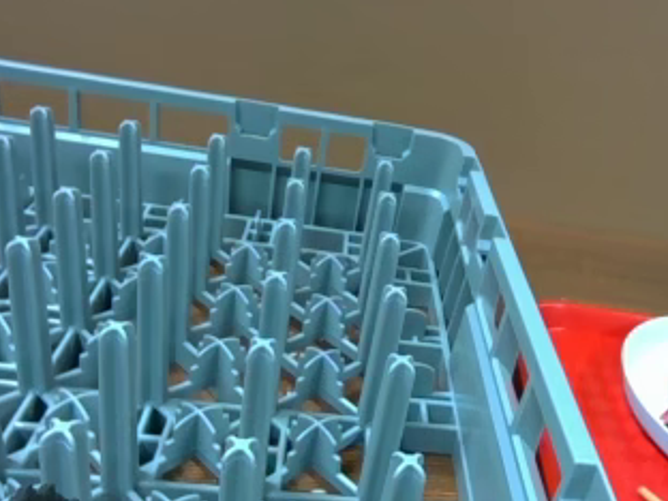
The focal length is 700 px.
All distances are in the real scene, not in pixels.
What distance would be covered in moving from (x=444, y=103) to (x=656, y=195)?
0.736 ft

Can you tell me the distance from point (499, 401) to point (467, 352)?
0.06m

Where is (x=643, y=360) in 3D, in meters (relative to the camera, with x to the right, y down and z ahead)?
(0.199, 0.071, 0.422)

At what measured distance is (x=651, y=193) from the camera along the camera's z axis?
628 mm

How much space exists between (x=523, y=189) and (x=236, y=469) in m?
0.48

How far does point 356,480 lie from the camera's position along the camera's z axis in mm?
318

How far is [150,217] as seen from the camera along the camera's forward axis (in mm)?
491

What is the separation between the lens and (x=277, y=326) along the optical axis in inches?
12.08

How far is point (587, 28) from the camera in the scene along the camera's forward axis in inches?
22.13

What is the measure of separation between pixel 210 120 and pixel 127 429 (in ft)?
0.90

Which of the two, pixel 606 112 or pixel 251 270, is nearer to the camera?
pixel 251 270

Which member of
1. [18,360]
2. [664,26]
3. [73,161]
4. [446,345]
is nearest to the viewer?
[18,360]

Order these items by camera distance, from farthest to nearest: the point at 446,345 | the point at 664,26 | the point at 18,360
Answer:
the point at 664,26 → the point at 446,345 → the point at 18,360

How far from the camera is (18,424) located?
31.1cm

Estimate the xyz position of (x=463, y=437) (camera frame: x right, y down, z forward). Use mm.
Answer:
(64, 92, 331)

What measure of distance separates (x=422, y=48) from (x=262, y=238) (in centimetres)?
21.5

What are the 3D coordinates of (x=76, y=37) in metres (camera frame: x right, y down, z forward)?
(-0.201, -0.168, 0.587)

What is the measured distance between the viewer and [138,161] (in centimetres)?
47.4

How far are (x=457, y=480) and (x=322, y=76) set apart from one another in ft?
1.22

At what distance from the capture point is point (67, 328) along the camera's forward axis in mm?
375

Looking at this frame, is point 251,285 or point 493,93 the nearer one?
point 251,285

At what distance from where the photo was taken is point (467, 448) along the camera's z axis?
1.050ft
